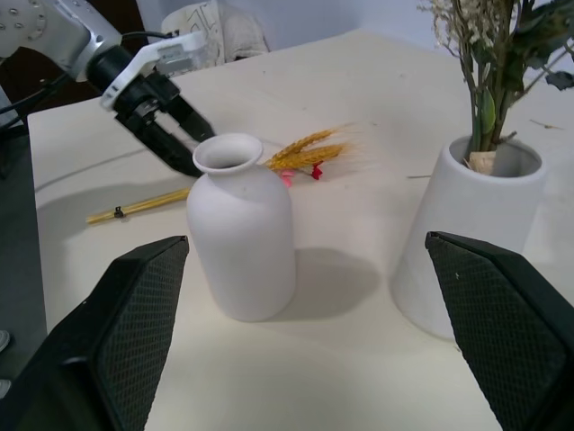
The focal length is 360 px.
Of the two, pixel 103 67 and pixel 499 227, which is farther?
pixel 103 67

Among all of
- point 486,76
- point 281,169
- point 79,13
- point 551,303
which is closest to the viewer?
point 551,303

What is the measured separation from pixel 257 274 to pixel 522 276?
193 mm

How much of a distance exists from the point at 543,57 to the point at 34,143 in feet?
2.018

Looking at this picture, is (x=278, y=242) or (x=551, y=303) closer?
(x=551, y=303)

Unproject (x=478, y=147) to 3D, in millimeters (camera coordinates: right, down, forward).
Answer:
(117, -42, 218)

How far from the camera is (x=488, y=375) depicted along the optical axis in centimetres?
7.4

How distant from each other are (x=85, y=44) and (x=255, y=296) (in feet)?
0.871

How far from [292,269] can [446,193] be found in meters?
0.124

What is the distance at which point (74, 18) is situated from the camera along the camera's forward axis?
0.300 metres

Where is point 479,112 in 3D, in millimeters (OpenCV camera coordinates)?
(112, -60, 207)

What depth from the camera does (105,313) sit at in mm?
60

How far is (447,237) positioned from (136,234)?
0.333 meters

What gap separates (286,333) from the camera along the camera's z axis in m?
0.273

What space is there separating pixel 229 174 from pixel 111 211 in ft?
0.742

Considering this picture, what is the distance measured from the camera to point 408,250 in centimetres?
25.9

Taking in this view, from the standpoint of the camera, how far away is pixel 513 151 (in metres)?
0.212

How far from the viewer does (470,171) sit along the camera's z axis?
0.643 feet

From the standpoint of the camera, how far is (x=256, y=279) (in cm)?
25.1

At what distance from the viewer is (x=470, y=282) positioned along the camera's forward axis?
0.081m

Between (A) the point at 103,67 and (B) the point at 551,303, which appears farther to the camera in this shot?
(A) the point at 103,67

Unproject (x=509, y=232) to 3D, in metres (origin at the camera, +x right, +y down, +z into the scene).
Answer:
(0.128, 0.010, 0.205)

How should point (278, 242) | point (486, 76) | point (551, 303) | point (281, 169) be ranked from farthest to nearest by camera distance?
1. point (281, 169)
2. point (278, 242)
3. point (486, 76)
4. point (551, 303)
